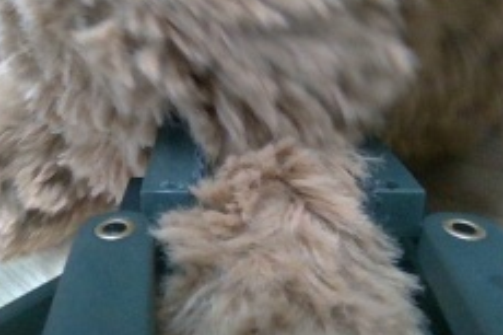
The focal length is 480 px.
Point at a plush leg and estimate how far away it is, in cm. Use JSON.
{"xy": [289, 314], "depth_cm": 6.0}
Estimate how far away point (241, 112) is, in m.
0.079
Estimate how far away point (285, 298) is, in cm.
6.1
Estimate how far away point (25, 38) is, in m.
0.087
